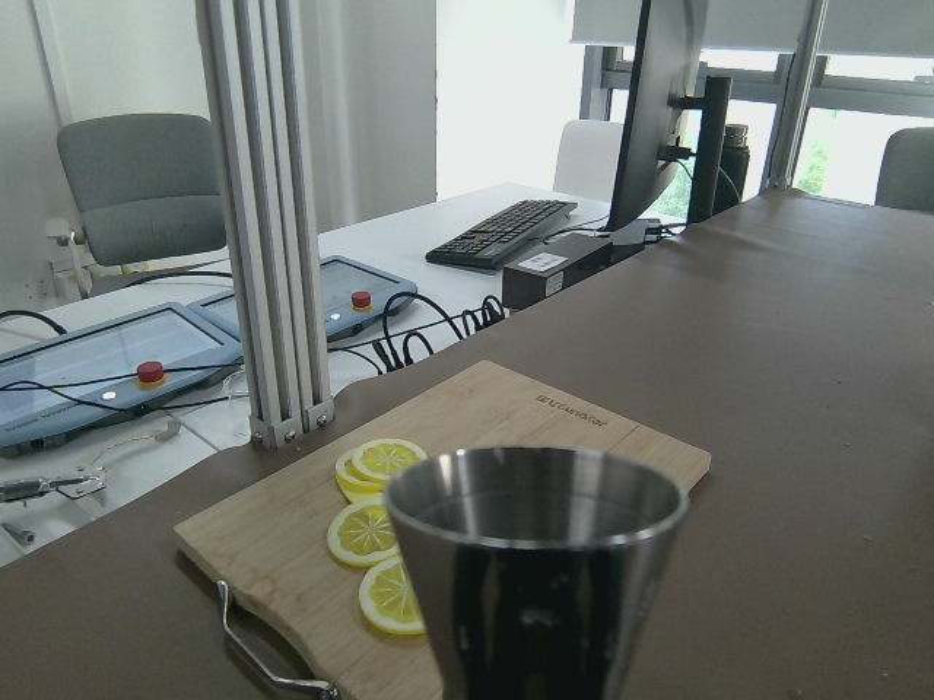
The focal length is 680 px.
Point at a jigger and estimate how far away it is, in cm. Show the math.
Pixel: (501, 613)
Opposite edges: (409, 573), (660, 573)
Size in pixels = 660 − 409 = 251 px
Actual size ≈ 7.4 cm
Distance = focal length × actual size ÷ size in pixels = 680 × 7.4 ÷ 251 = 20.0 cm
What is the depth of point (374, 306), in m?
1.013
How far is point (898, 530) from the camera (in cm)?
48.9
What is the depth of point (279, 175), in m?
0.485
